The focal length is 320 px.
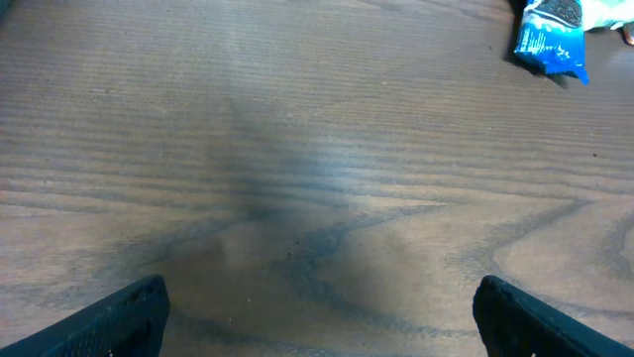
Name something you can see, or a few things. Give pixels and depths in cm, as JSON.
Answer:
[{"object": "oreo pack", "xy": [550, 35], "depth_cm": 26.5}]

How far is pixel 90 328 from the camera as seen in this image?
6.7 cm

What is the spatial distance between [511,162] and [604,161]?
0.273 feet

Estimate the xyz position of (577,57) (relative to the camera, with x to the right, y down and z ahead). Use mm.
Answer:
(210, -100, 259)

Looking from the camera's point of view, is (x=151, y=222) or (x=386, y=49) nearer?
(x=151, y=222)

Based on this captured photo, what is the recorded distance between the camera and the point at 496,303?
85 millimetres

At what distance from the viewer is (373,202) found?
19.9cm

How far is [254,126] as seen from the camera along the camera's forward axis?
208 millimetres

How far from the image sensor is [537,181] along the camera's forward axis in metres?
0.227

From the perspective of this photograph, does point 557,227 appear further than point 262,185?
Yes

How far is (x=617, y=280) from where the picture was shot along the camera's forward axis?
0.204 metres

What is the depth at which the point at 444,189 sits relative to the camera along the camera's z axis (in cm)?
21.2

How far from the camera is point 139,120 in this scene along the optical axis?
0.645ft

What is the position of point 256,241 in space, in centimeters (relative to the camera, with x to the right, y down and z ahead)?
(-3.5, 3.4, 17.8)

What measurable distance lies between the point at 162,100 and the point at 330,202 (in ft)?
0.411

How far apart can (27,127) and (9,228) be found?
61 millimetres

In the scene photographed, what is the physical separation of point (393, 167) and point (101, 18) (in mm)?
229

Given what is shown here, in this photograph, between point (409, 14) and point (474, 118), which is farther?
point (409, 14)
